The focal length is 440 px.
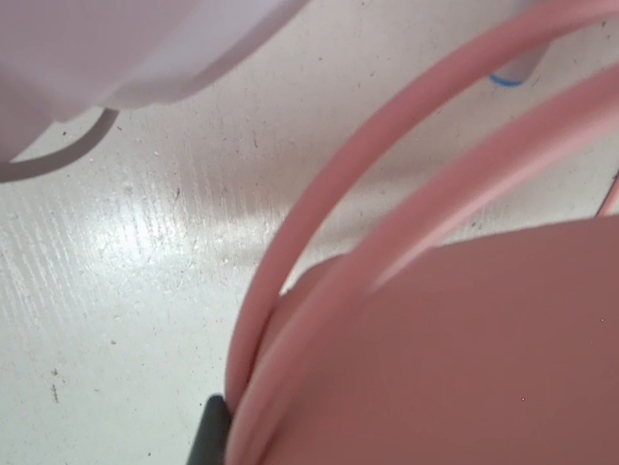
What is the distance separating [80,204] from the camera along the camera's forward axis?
0.143 meters

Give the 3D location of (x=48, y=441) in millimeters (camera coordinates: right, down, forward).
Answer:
(-117, 87, 190)

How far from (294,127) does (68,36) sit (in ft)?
0.400

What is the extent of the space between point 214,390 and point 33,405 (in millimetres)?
80

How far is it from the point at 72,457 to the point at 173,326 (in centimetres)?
7.9

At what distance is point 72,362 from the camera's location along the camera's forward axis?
0.174 metres

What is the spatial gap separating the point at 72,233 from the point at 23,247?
17mm

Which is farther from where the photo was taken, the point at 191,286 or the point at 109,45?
the point at 191,286

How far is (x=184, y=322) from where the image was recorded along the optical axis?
18.8 cm

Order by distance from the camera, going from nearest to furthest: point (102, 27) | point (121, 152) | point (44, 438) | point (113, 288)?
1. point (102, 27)
2. point (121, 152)
3. point (113, 288)
4. point (44, 438)

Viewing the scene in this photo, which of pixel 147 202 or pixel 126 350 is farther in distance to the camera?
pixel 126 350

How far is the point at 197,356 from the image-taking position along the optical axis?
0.201m

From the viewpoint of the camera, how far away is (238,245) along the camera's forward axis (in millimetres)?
180

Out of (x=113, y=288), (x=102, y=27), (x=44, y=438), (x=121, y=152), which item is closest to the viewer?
(x=102, y=27)

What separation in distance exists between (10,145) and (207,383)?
15.9 cm

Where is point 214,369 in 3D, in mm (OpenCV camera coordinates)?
(-46, 59, 209)

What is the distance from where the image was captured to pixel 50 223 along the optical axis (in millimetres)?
142

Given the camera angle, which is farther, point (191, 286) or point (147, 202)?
point (191, 286)

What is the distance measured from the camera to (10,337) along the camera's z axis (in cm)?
15.7

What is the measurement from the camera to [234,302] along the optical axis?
19.4 centimetres

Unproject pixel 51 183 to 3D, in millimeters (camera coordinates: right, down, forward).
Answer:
(-88, -15, 135)

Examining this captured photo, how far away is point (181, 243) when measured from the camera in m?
0.169
